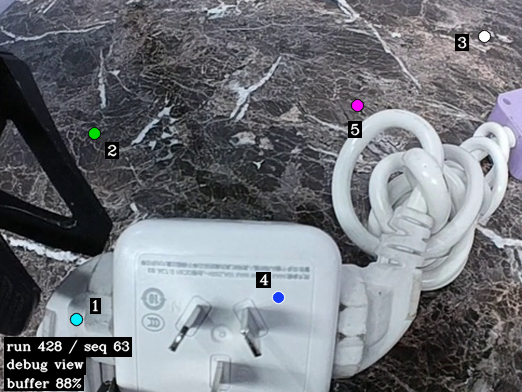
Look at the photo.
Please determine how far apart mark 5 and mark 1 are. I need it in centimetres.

~21.3 cm

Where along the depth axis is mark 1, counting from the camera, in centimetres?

~9.0 cm

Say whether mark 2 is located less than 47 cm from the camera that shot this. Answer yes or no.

Yes

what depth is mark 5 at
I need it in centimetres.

~24.0 cm

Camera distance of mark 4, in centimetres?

~8.3 cm

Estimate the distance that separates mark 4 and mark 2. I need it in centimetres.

~23.0 cm

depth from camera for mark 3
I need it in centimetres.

~26.8 cm

